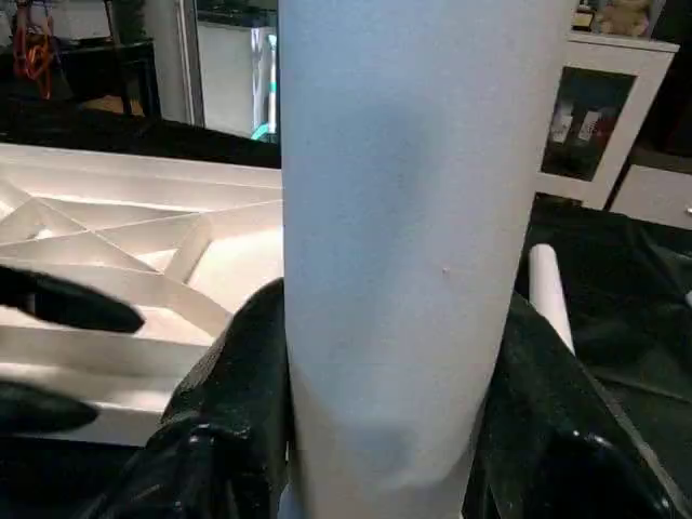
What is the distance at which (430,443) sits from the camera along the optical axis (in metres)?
0.077

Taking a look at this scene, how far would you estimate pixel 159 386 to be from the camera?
24.8 centimetres

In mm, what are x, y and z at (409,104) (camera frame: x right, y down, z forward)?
(9, -19, 53)

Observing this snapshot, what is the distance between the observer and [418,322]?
6.5 centimetres

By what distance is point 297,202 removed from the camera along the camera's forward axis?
2.62 inches

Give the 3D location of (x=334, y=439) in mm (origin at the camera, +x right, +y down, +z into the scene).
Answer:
(-1, 33, 78)

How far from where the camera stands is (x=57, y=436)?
0.231 metres

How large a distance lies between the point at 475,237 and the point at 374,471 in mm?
48

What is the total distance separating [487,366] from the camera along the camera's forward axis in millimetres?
75

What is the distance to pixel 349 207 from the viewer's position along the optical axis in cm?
6.1

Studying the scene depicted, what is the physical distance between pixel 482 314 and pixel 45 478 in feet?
0.805

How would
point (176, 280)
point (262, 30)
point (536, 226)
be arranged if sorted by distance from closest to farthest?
point (176, 280), point (536, 226), point (262, 30)

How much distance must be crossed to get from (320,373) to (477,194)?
0.039 metres

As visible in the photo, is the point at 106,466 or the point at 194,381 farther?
the point at 106,466

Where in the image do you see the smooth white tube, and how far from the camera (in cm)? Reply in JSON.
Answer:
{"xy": [406, 239], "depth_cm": 6.0}

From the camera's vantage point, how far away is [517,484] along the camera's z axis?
2.66 inches

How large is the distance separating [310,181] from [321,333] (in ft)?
0.082

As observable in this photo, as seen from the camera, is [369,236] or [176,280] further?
[176,280]
